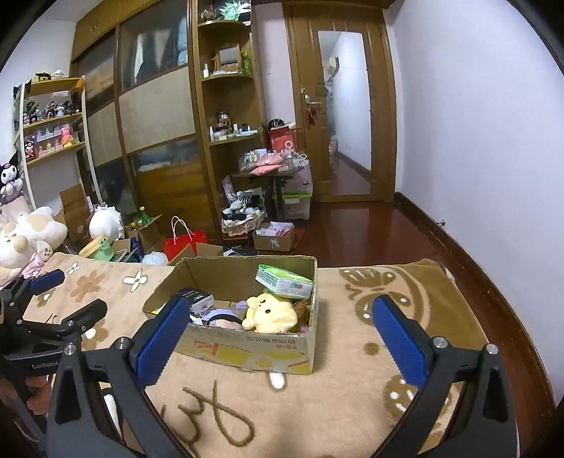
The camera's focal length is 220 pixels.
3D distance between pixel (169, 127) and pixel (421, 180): 1.92 meters
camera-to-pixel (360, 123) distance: 1.68 meters
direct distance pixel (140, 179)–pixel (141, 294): 1.39 meters
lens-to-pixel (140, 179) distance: 1.44 meters
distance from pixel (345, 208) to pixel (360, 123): 0.80 meters
